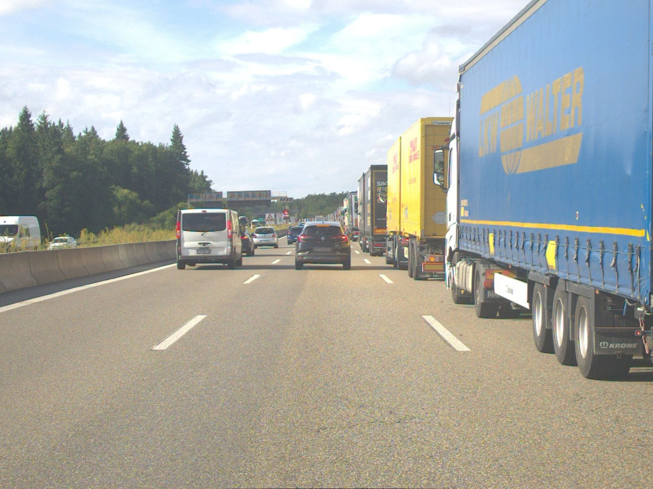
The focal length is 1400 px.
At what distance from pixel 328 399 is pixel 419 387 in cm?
127

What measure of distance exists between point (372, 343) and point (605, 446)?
26.5 ft

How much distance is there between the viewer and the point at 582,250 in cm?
1347

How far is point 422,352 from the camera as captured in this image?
1624 centimetres

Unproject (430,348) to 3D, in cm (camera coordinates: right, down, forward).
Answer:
(125, 124, 1681)

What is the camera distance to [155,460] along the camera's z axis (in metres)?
9.02

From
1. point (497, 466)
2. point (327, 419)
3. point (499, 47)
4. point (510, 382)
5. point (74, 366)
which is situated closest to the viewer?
point (497, 466)

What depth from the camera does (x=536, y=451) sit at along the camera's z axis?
9276 millimetres

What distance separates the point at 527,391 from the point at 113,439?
13.7 ft

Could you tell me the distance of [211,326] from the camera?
20.1 m

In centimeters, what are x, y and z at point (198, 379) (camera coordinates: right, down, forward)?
(-124, 131, 1363)

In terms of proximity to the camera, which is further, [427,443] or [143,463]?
[427,443]

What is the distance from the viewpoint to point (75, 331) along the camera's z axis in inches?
770

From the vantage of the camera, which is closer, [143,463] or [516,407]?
[143,463]

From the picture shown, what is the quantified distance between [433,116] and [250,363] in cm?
1891

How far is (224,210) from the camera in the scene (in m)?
44.3

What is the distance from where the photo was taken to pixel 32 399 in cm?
1219

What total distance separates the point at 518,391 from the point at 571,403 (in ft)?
2.78

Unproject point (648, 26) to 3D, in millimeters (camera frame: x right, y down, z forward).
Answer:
(2427, -1636, 10540)

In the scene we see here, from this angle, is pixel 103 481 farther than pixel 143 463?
No

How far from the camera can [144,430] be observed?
1016 cm

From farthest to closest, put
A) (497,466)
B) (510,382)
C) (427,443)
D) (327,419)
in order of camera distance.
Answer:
(510,382) > (327,419) > (427,443) > (497,466)

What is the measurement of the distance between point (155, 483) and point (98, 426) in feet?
7.69
